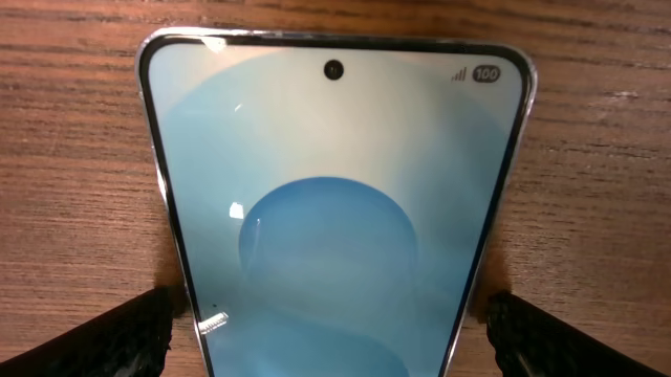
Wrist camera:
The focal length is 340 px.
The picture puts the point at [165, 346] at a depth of 0.09 m.
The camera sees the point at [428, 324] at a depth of 0.10 m.
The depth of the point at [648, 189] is 0.08 m.
